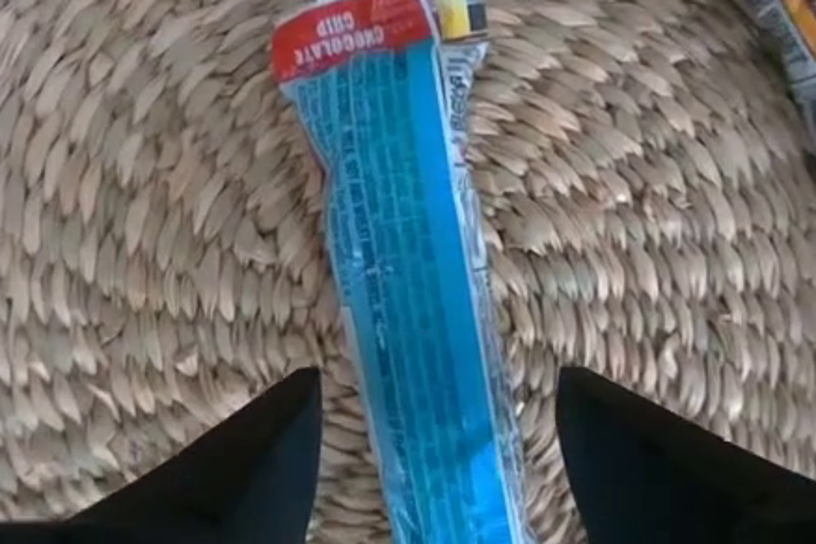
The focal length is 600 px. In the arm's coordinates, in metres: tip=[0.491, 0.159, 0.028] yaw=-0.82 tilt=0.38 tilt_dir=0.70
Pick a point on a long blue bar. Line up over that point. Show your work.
Long blue bar: pixel (410, 285)
Spot straight below the gripper: (444, 388)
Offset right in the picture ≈ -0.006 m
Offset up in the picture ≈ 0.018 m
Picture right, in the arm's axes = (cos(yaw), sin(yaw)) = (cos(-0.82), sin(-0.82)) = (0.682, -0.731)
Picture up, in the arm's axes = (-sin(yaw), cos(yaw)) = (0.731, 0.682)
Move = offset right × picture right + offset up × picture up = -0.006 × (0.682, -0.731) + 0.018 × (0.731, 0.682) = (0.009, 0.017) m
Goal = tip + move = (0.491, 0.159) + (0.009, 0.017) = (0.500, 0.176) m
Distance to move = √(0.009² + 0.017²) = 0.019 m
Lined up to begin with (within 0.02 m)? 0.019 < 0.02, so yes
